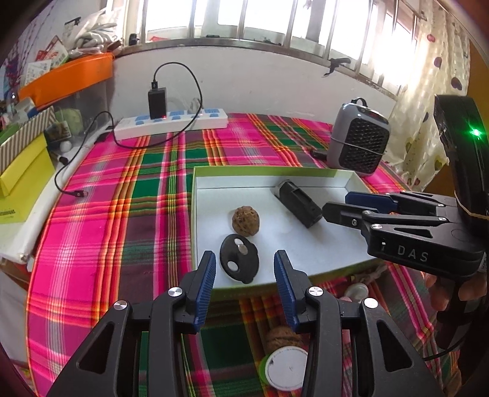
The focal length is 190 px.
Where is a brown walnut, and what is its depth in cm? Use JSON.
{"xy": [245, 221], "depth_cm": 17.8}
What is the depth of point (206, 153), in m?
0.30
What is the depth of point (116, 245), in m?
0.17
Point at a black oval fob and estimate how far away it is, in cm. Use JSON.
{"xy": [239, 262], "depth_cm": 15.3}
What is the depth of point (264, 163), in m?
0.30
